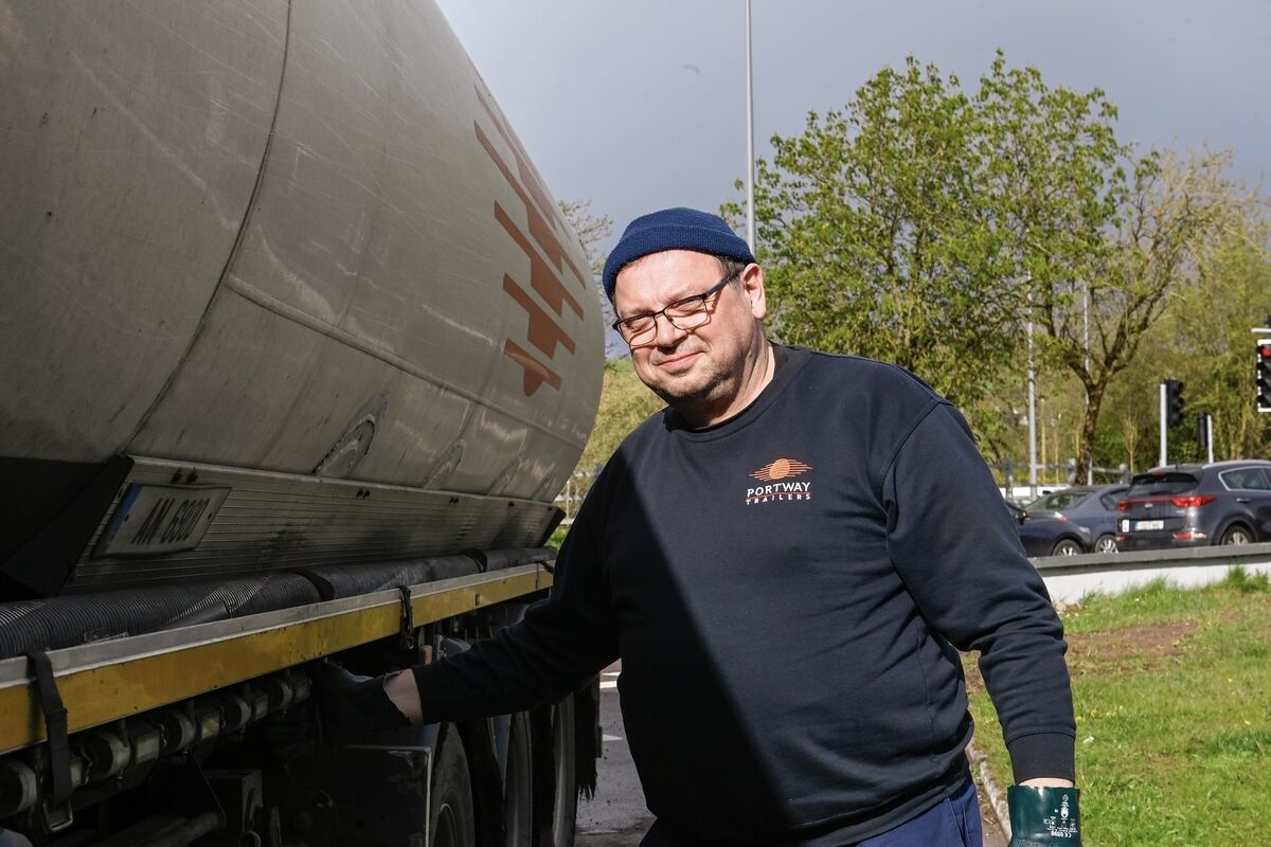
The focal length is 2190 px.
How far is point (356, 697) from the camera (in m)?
3.165
